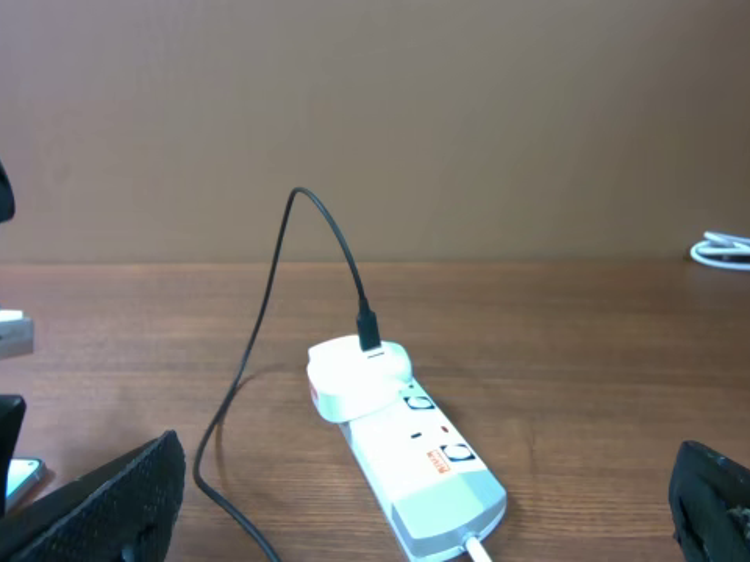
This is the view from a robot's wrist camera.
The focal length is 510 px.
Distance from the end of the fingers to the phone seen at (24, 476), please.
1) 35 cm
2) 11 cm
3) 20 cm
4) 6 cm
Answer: 1)
